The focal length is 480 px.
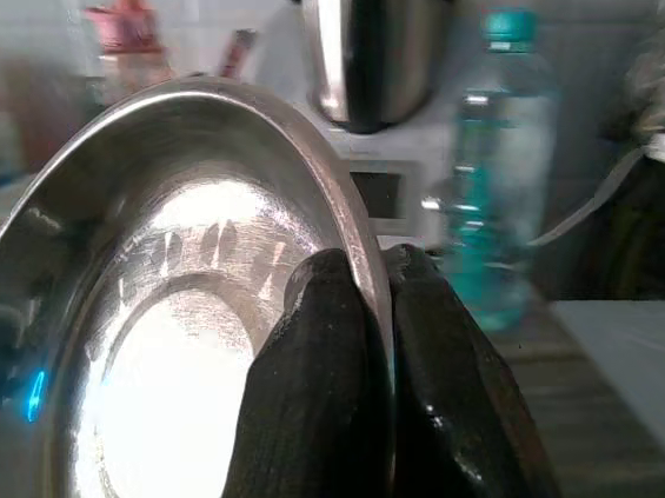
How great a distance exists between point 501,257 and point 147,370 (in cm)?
24.4

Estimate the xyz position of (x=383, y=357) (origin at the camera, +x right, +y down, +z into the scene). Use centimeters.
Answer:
(0.7, 1.6, 6.9)

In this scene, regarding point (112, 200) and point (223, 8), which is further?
point (223, 8)

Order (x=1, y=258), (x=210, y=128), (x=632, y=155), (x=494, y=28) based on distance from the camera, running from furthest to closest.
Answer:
(x=632, y=155)
(x=494, y=28)
(x=1, y=258)
(x=210, y=128)

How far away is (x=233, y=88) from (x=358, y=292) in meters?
0.07

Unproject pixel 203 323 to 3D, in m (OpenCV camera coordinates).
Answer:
(-0.040, 0.023, 0.146)

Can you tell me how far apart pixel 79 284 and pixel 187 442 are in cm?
7.5

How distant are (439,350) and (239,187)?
98 mm

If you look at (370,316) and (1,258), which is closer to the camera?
(370,316)

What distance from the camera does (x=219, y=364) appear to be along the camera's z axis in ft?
0.45

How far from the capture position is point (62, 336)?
0.17 meters

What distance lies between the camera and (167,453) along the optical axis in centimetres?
14.1

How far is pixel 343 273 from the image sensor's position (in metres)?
0.08

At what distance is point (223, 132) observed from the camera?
12.9cm

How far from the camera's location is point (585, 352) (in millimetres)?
343

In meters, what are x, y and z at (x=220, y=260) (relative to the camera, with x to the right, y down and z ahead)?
(-0.035, 0.004, 0.149)

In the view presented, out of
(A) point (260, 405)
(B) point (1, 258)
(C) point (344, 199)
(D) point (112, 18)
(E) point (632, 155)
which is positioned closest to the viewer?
(A) point (260, 405)

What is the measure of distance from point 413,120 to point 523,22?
20.4cm

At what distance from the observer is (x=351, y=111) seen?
19.45 inches

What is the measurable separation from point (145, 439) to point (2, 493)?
0.05 meters

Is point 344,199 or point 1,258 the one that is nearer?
point 344,199

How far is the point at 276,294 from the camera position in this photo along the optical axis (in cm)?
13.4

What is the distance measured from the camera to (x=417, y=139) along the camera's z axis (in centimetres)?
48.9
